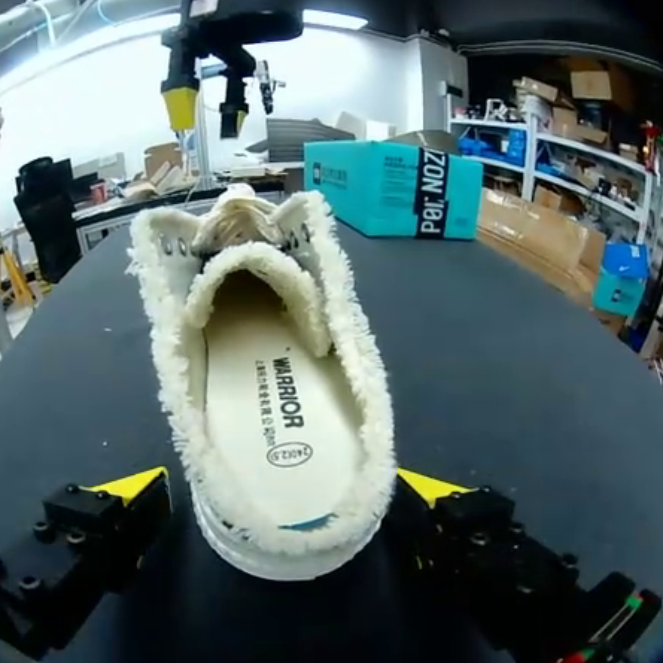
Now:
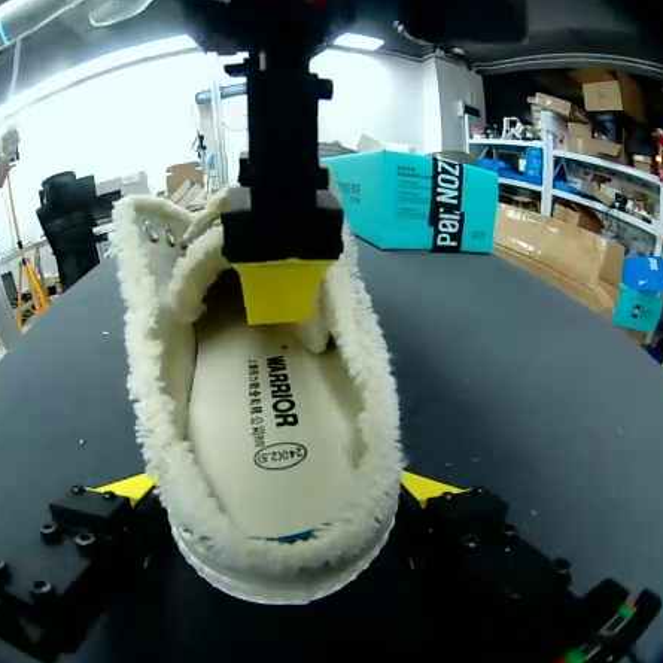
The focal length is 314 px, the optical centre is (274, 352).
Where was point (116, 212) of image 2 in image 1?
[134, 228]
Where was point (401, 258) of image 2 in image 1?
[386, 245]
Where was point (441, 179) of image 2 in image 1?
[427, 169]
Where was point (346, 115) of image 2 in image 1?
[326, 92]
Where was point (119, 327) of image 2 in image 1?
[118, 324]
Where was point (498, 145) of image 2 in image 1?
[480, 125]
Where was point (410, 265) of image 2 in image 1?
[395, 253]
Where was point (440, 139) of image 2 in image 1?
[421, 118]
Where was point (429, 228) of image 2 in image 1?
[414, 216]
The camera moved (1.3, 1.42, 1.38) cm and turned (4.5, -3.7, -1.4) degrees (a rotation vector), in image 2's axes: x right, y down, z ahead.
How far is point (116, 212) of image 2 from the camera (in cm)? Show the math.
In image 1: (134, 228)
Lens distortion: too large to triangulate
Estimated depth ≈ 10.1 cm
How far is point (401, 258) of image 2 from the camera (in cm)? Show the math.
In image 1: (386, 245)
Lens distortion: too large to triangulate
Estimated depth ≈ 37.9 cm
